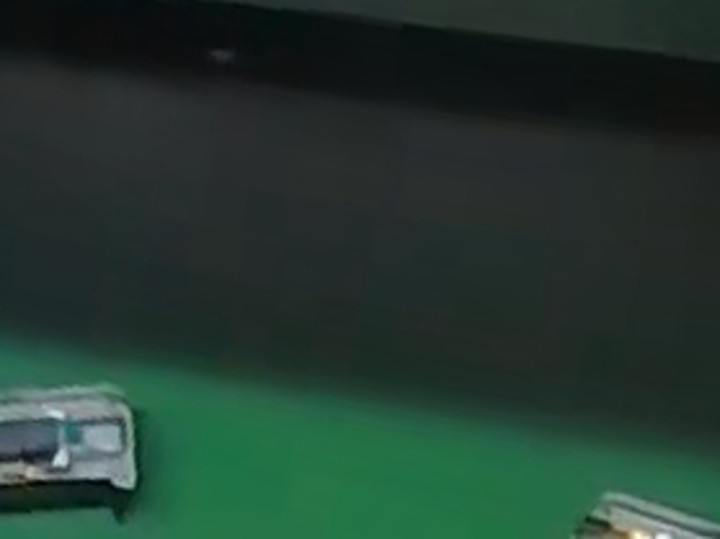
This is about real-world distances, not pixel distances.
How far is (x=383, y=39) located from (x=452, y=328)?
12.0cm

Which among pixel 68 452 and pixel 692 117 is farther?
pixel 692 117

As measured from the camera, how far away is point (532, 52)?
2.106ft

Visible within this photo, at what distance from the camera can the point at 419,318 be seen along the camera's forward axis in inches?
23.84

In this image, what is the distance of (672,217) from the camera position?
0.615 m

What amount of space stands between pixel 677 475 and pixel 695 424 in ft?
0.070

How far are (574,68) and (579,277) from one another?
76 mm

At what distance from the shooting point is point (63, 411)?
0.509 m

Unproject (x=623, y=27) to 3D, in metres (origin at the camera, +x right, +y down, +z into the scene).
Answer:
(0.129, -0.120, 0.861)

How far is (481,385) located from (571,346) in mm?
34

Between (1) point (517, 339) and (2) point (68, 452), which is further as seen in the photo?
(1) point (517, 339)

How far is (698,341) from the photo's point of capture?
2.023 ft

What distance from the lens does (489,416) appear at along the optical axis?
0.599 metres

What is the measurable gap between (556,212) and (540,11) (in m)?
0.275

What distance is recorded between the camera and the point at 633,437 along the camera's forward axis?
1.985ft

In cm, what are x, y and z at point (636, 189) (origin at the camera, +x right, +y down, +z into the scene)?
(9.7, -2.8, 61.8)

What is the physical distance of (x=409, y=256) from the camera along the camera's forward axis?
24.08 inches

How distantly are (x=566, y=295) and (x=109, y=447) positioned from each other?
0.186 metres

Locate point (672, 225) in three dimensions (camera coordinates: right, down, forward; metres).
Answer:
(0.108, -0.016, 0.615)

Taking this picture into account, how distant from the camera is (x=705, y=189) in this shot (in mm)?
617
